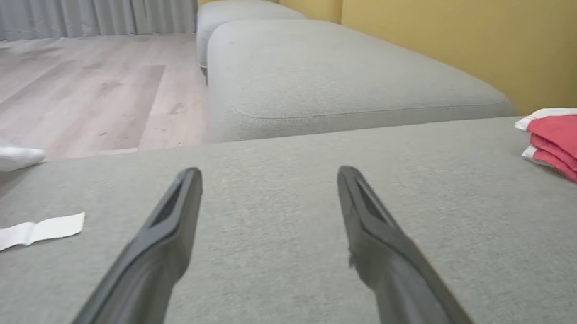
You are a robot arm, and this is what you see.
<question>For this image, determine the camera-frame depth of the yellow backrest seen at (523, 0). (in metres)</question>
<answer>Maybe 0.691 m.</answer>
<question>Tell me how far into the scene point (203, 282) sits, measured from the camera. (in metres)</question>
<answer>Point (203, 282) sits about 0.199 m away.</answer>
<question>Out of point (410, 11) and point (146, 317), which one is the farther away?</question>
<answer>Point (410, 11) is the farther one.</answer>
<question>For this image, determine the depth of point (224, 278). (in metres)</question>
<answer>0.203 m.</answer>
